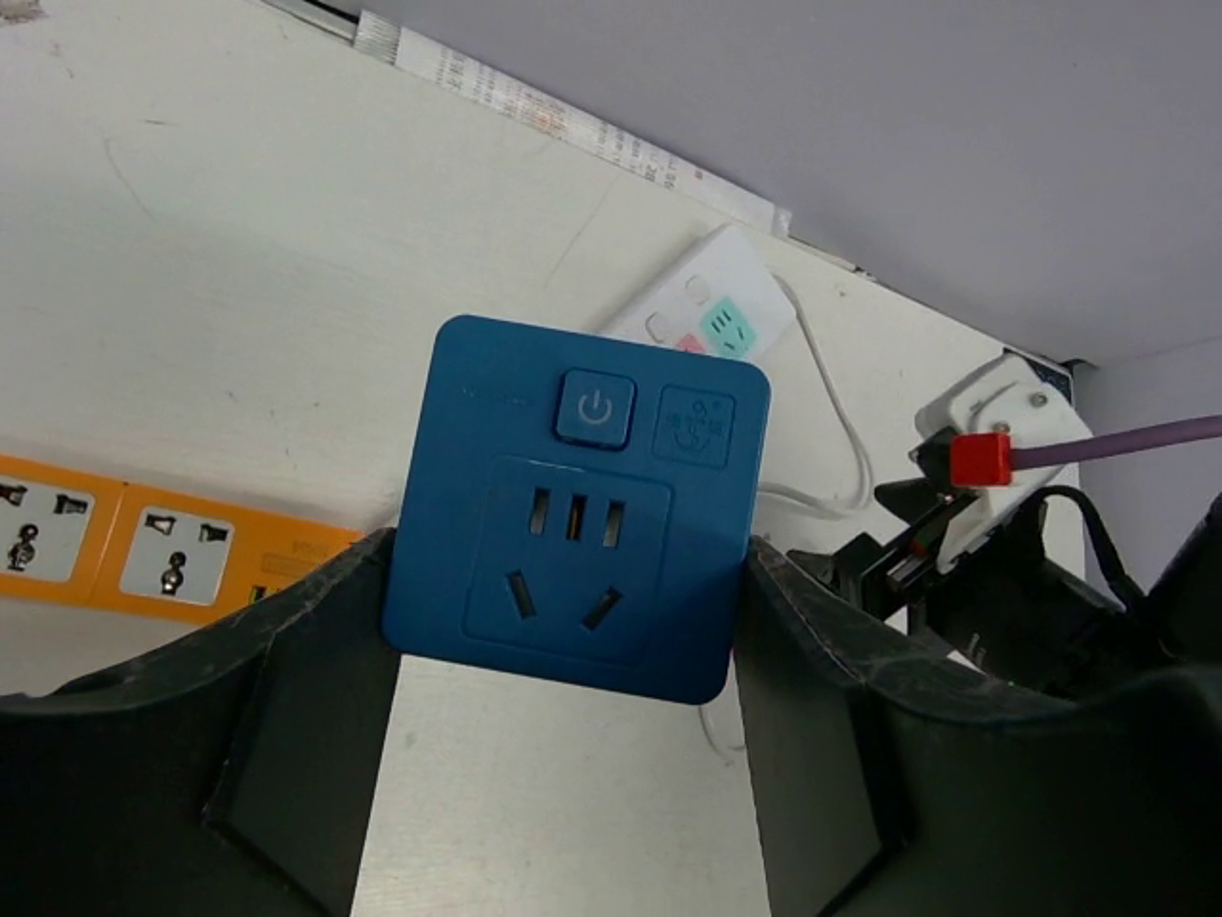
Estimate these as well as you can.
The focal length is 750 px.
[request] If the lens is focused on the white power strip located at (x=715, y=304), should I tell the photographer to turn the focus farther or nearer to sharpen the blue square adapter plug?
a. nearer
b. farther
[reply] a
[request] Were the photo printed and hung upside down on a wall, which of the blue square adapter plug or the white power strip would be seen nearer the ceiling?
a. the blue square adapter plug
b. the white power strip
[reply] a
[request] Looking from the bottom of the picture upward, is the blue square adapter plug seen earlier than the white power strip?
a. yes
b. no
[reply] a
